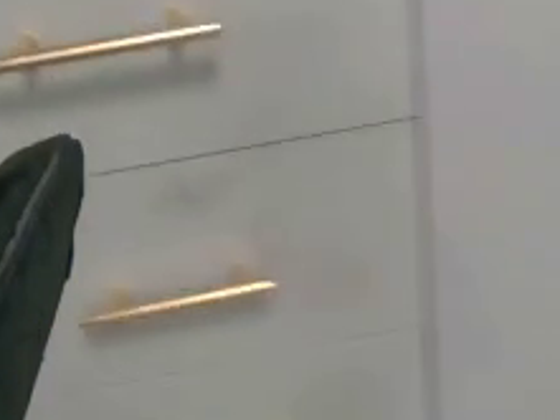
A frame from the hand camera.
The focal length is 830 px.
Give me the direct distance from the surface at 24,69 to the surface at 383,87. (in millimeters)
251
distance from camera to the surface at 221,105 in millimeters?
594
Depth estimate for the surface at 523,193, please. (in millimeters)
700
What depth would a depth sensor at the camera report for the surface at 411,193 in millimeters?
678
